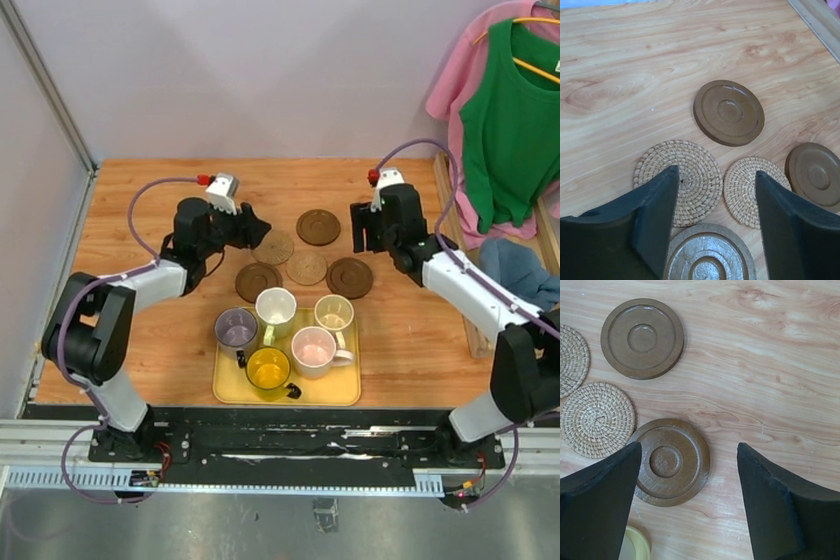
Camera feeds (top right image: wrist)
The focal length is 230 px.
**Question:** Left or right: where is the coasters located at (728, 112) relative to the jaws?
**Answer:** right

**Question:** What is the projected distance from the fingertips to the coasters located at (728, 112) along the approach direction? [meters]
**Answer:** 0.174 m

